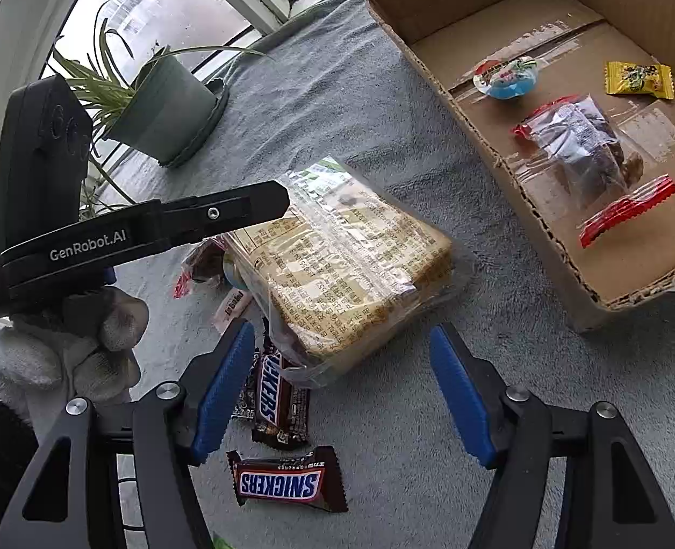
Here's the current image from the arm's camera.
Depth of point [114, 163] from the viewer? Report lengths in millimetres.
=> 642 mm
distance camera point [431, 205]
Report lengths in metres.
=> 0.177 m
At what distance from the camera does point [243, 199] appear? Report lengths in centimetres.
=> 14.1 cm
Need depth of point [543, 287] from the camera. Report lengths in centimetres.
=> 13.0 cm
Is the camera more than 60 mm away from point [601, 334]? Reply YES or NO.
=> YES
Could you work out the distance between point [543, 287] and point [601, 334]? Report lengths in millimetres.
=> 36 mm
